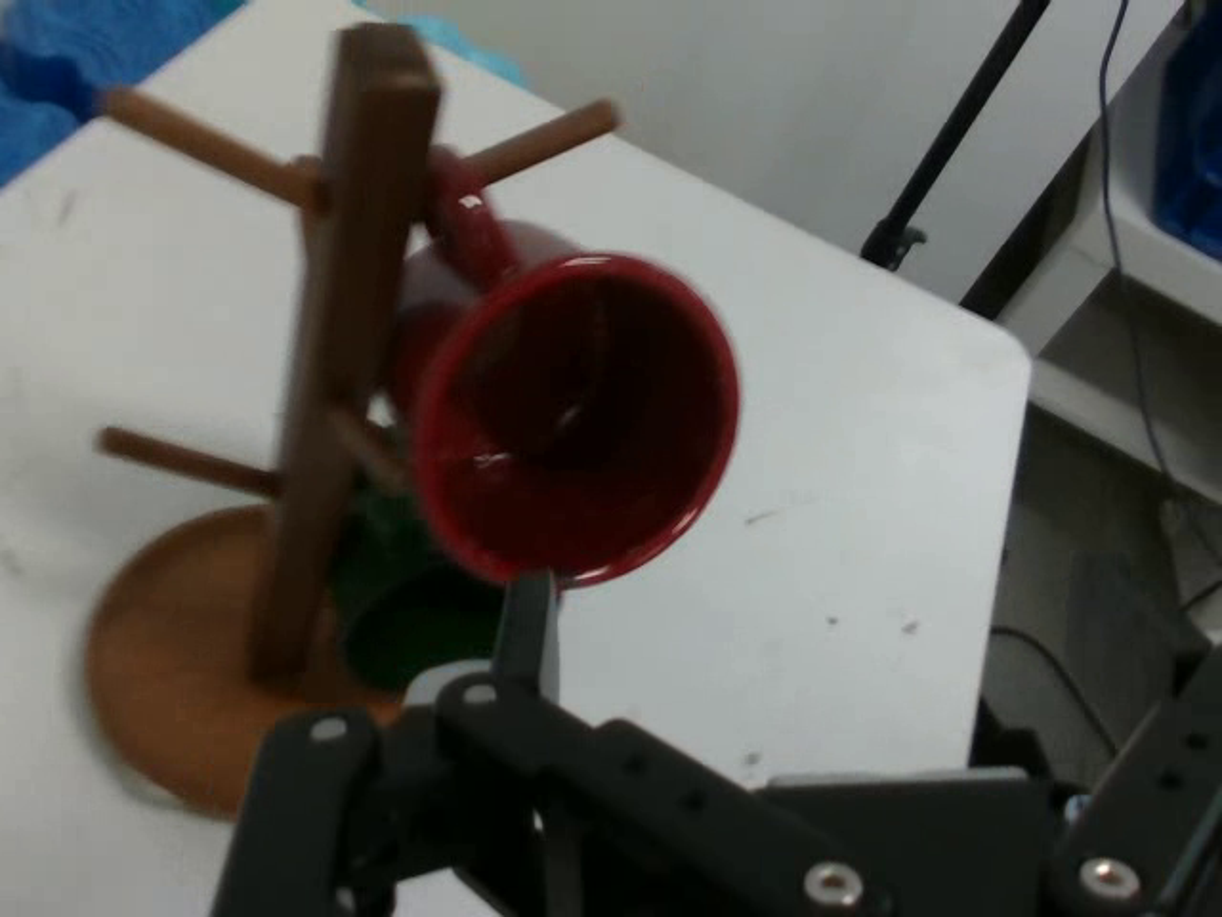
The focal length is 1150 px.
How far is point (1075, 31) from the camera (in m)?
0.959
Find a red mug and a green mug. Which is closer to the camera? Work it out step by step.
Red mug: pixel (562, 381), depth ≈ 36.9 cm
Green mug: pixel (413, 612), depth ≈ 43.4 cm
Compare the depths: 36.9 < 43.4
Closer to the camera: red mug
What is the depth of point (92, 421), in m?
0.514
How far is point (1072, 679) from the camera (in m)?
1.405
